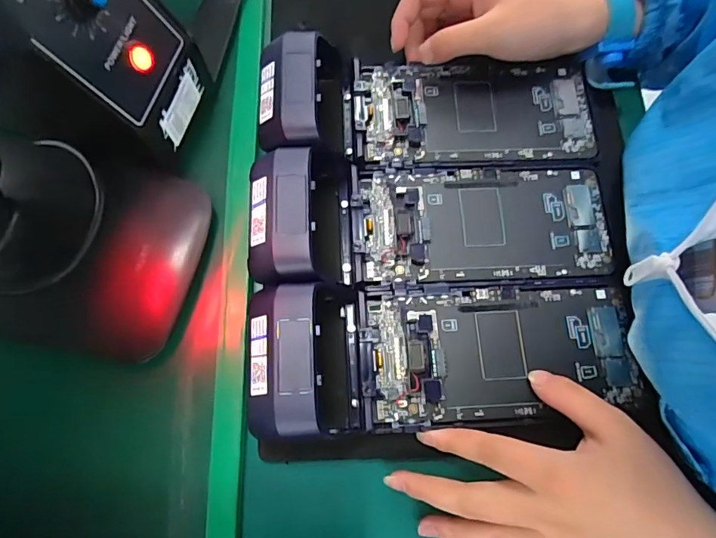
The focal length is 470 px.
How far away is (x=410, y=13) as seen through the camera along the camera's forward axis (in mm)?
311

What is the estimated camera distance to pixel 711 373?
20.9cm

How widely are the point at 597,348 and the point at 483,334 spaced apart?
0.217 feet

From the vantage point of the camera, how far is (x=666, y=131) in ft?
0.87

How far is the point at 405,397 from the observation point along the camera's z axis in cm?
26.7

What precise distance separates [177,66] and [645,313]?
0.950 ft

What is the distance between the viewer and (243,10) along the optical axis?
354 millimetres

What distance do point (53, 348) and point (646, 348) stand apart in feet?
1.06

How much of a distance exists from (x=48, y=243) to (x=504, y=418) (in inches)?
11.07

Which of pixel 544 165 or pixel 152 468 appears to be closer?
pixel 152 468

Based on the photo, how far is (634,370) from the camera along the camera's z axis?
275 mm

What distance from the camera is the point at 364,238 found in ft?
0.97

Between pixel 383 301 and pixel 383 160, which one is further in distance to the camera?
pixel 383 160

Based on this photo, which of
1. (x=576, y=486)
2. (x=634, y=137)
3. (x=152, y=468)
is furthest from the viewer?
(x=634, y=137)

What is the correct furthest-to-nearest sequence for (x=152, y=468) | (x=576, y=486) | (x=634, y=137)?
(x=634, y=137)
(x=152, y=468)
(x=576, y=486)

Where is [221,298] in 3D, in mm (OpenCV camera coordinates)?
(-85, 19, 294)

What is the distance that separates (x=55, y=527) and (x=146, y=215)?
17.2 cm

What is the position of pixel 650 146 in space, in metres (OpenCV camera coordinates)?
(0.170, -0.071, 0.275)

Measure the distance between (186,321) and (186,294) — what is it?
1.7 cm

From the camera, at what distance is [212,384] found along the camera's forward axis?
281 mm

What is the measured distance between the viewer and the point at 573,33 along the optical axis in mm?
306

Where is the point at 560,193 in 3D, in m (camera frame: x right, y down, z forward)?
(0.131, -0.049, 0.306)

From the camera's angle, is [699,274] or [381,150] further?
[381,150]
